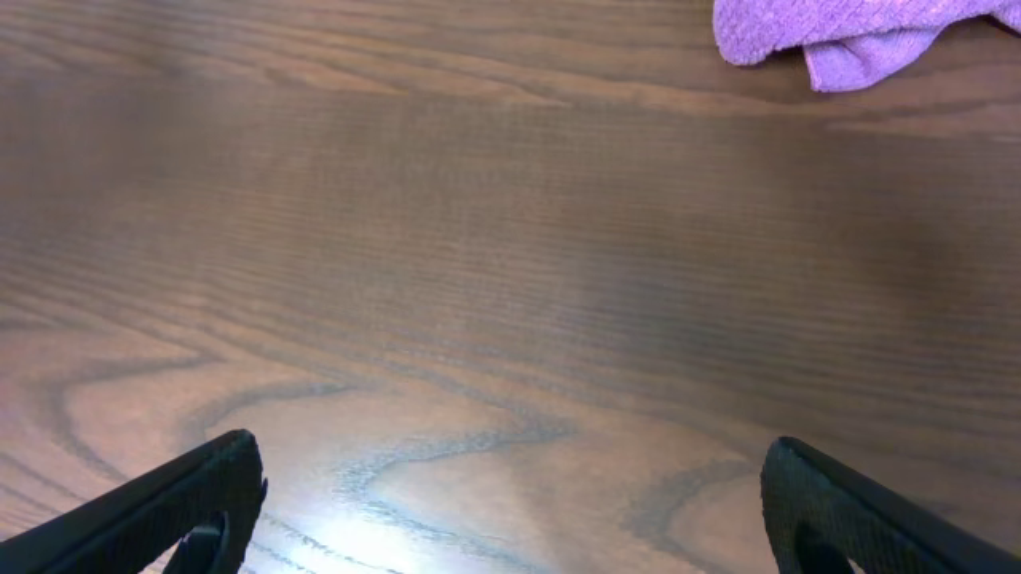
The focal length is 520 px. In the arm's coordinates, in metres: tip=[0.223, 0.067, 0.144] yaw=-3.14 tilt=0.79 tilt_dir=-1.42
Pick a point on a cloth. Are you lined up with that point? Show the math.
Cloth: pixel (863, 37)
Spot straight below the gripper: (557, 474)
Error right in the picture ≈ 0.163 m
Error up in the picture ≈ 0.210 m
Picture right, in the arm's axes = (cos(yaw), sin(yaw)) = (cos(-3.14), sin(-3.14)) = (-1.000, -0.002)
Picture up, in the arm's axes = (-sin(yaw), cos(yaw)) = (0.002, -1.000)
Move = error right × picture right + error up × picture up = 0.163 × (-1.000, -0.002) + 0.210 × (0.002, -1.000) = (-0.163, -0.210) m
New position = tip + move = (0.223, 0.067) + (-0.163, -0.210) = (0.060, -0.143) m
Distance to move = √((-0.163)² + (-0.210)²) = 0.266 m
Lined up (within 0.02 m)? 0.266 ≥ 0.02, so no
